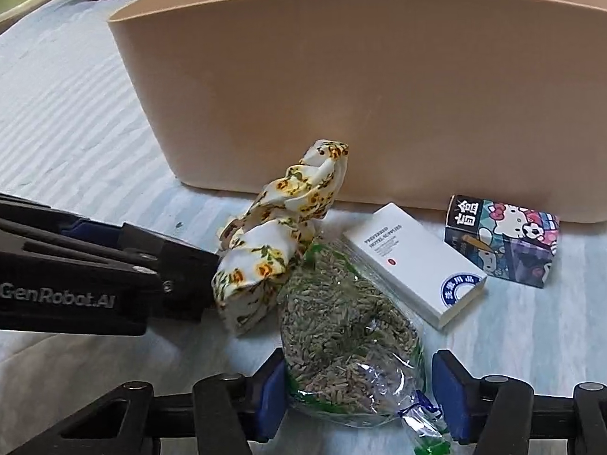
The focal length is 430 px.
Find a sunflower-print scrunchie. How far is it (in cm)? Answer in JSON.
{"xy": [280, 235], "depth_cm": 15.8}
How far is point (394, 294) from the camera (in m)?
0.182
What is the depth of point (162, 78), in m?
0.173
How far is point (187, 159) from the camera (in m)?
0.216
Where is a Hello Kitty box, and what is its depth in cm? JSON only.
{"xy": [502, 238], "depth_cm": 17.4}
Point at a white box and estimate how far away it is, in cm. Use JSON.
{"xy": [417, 261], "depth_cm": 17.8}
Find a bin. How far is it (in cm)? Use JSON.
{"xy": [402, 80], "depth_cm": 15.3}
